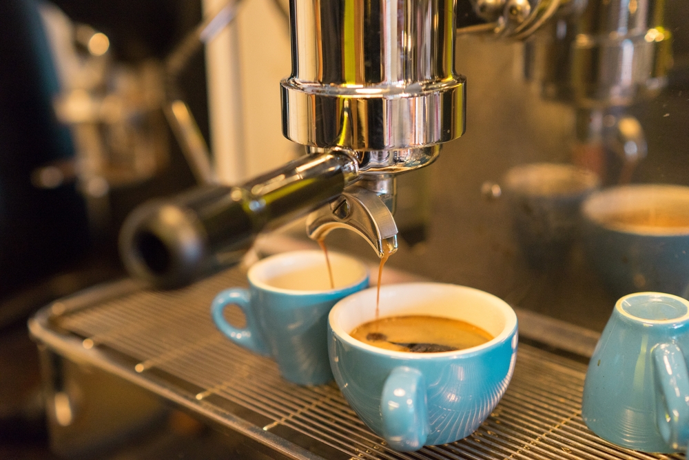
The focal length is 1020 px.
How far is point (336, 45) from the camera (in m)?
0.442
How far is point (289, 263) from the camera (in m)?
0.589
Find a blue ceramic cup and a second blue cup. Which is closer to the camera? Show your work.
Blue ceramic cup: at (423, 376), depth ≈ 45.2 cm
Second blue cup: at (291, 310), depth ≈ 53.0 cm
Depths: 45.2 < 53.0
Answer: blue ceramic cup
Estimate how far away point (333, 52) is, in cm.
44.3
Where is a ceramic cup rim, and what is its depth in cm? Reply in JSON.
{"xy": [424, 356], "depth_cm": 45.4}
